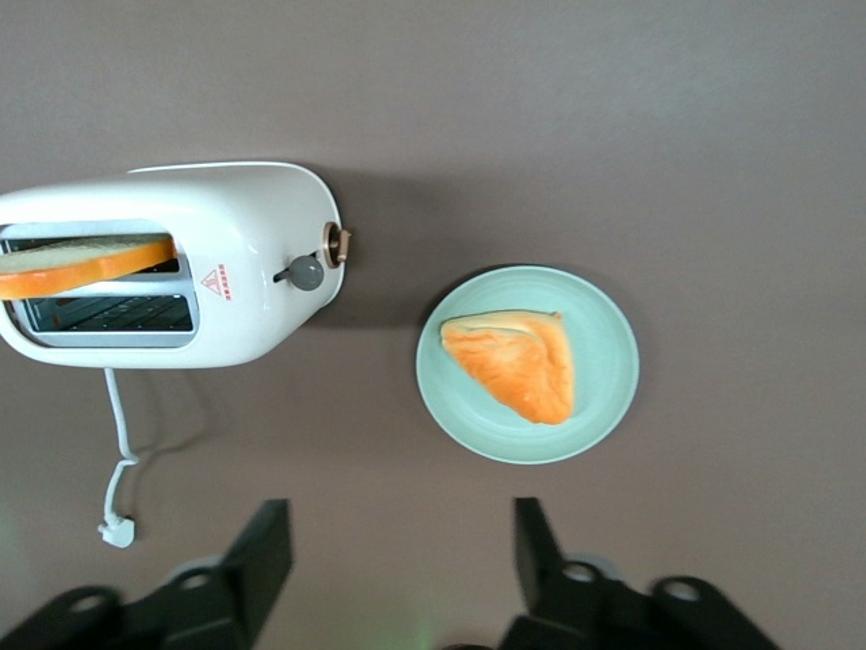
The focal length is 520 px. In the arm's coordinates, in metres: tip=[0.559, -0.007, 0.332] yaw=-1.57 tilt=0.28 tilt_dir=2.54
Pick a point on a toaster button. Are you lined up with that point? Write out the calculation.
Toaster button: at (307, 271)
Spot straight below the gripper: (488, 253)
Gap right in the image ≈ -0.112 m
Gap up in the image ≈ 0.018 m (as if seen from straight overhead; perspective puts the point's pixel below the landing spot)
Image right, in the arm's axes = (cos(yaw), sin(yaw)) = (cos(-1.57), sin(-1.57)) = (0.001, -1.000)
Image up, in the arm's axes = (-sin(yaw), cos(yaw)) = (1.000, 0.001)
Move = gap right * image right + gap up * image up = -0.112 * (0.001, -1.000) + 0.018 * (1.000, 0.001) = (0.018, 0.112) m
Goal = tip + move = (0.559, -0.007) + (0.018, 0.112) = (0.577, 0.105) m
Distance to move = sqrt(0.018^2 + 0.112^2) = 0.113 m
Lined up (within 0.02 m)? 0.113 >= 0.02, so no
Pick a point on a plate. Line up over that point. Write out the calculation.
Plate: at (602, 340)
Spot straight below the gripper: (488, 253)
Gap right in the image ≈ 0.104 m
Gap up in the image ≈ -0.077 m
Image right, in the arm's axes = (cos(yaw), sin(yaw)) = (cos(-1.57), sin(-1.57)) = (0.001, -1.000)
Image up, in the arm's axes = (-sin(yaw), cos(yaw)) = (1.000, 0.001)
Move = gap right * image right + gap up * image up = 0.104 * (0.001, -1.000) + (-0.077) * (1.000, 0.001) = (-0.077, -0.104) m
Goal = tip + move = (0.559, -0.007) + (-0.077, -0.104) = (0.482, -0.111) m
Distance to move = sqrt((-0.077)^2 + (-0.104)^2) = 0.129 m
Lined up already (within 0.02 m)? 0.129 >= 0.02, so no
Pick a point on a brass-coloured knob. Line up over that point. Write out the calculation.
Brass-coloured knob: at (336, 244)
Spot straight below the gripper: (488, 253)
Gap right in the image ≈ -0.125 m
Gap up in the image ≈ 0.017 m
Image right, in the arm's axes = (cos(yaw), sin(yaw)) = (cos(-1.57), sin(-1.57)) = (0.001, -1.000)
Image up, in the arm's axes = (-sin(yaw), cos(yaw)) = (1.000, 0.001)
Move = gap right * image right + gap up * image up = -0.125 * (0.001, -1.000) + 0.017 * (1.000, 0.001) = (0.017, 0.125) m
Goal = tip + move = (0.559, -0.007) + (0.017, 0.125) = (0.576, 0.118) m
Distance to move = sqrt(0.017^2 + 0.125^2) = 0.126 m
Lined up already (within 0.02 m)? 0.126 >= 0.02, so no
